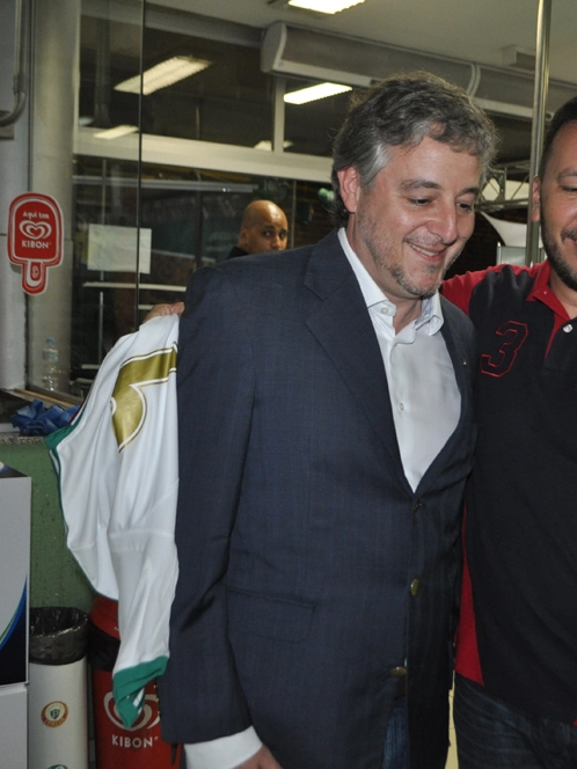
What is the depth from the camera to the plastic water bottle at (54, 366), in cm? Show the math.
Opposite edges: (53, 337), (53, 391)
Physical span across the view: about 23.9 cm
Span in pixels = 391 - 337 = 54 px
Focal length: about 860 px
Depth = focal length * physical span / span in pixels = 860 * 23.9 / 54 = 380.6 cm
